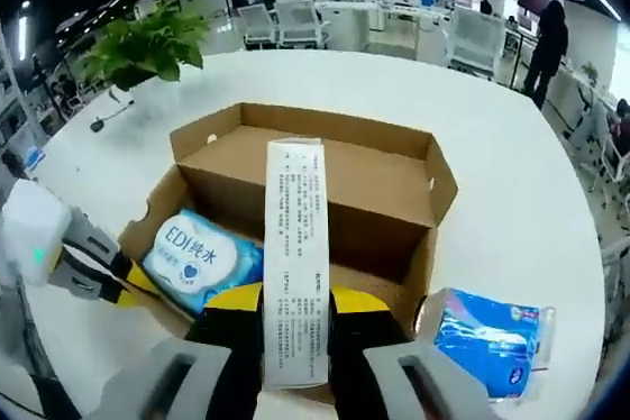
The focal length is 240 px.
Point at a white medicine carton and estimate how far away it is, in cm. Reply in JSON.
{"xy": [293, 245], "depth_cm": 9.6}
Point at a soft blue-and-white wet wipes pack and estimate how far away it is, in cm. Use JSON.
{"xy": [198, 256], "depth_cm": 21.4}
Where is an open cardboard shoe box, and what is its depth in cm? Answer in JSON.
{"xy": [361, 172], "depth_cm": 25.2}
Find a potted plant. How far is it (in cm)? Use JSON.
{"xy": [147, 43], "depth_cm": 42.6}
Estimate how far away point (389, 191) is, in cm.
21.8
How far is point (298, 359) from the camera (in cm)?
7.9
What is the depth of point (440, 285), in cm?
20.6
